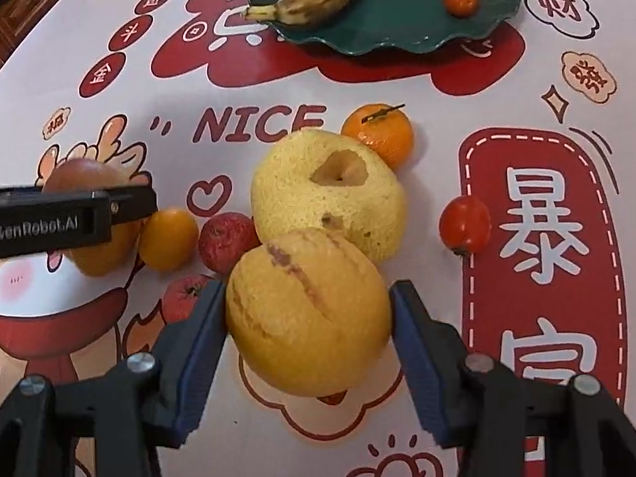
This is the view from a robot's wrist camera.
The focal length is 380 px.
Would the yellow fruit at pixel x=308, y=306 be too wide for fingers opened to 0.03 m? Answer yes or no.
yes
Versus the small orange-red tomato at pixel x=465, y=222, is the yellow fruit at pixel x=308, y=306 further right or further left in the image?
left
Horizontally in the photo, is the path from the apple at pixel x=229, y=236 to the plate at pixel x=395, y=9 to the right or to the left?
right
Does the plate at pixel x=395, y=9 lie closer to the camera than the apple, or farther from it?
farther
